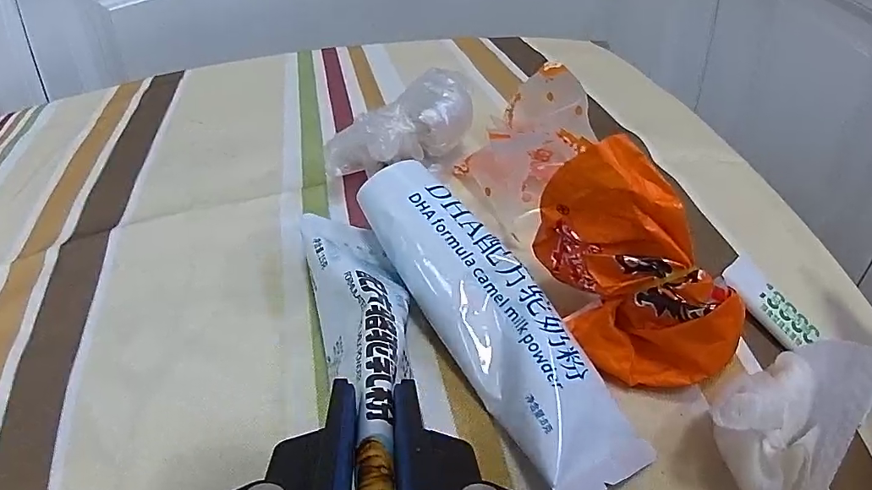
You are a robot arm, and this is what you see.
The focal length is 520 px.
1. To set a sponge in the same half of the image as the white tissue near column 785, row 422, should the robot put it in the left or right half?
right
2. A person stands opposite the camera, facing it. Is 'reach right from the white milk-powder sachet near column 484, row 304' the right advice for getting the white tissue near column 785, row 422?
no
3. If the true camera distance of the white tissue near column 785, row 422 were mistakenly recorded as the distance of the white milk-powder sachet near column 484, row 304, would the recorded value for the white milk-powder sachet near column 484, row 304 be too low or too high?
too low
